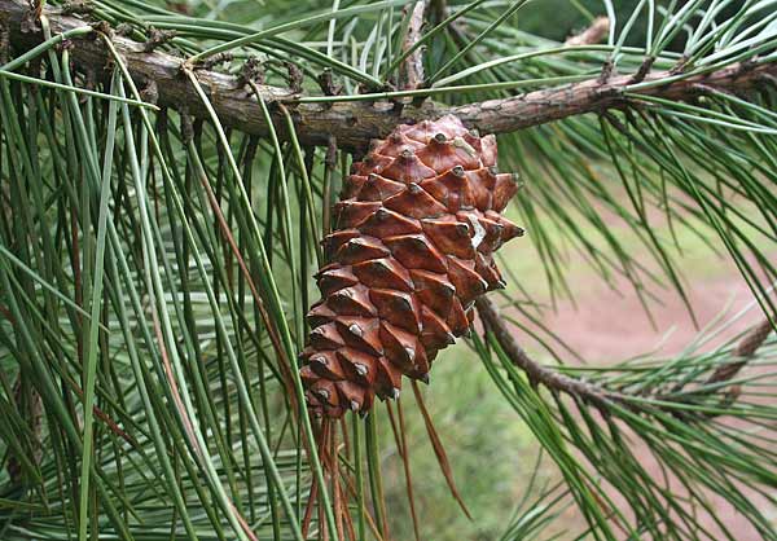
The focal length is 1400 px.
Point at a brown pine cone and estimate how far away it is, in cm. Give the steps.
Location: (404, 263)
Opposite edges: (332, 416), (466, 131)
Apparent size = sqrt((466 - 332)^2 + (416 - 131)^2) = 315 px
True size: about 12.5 cm
Distance from the camera = focal length * true size / apparent size = 1400 * 12.5 / 315 = 55.6 cm
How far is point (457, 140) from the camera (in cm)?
57.8
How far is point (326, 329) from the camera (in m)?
0.548
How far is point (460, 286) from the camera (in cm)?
56.1
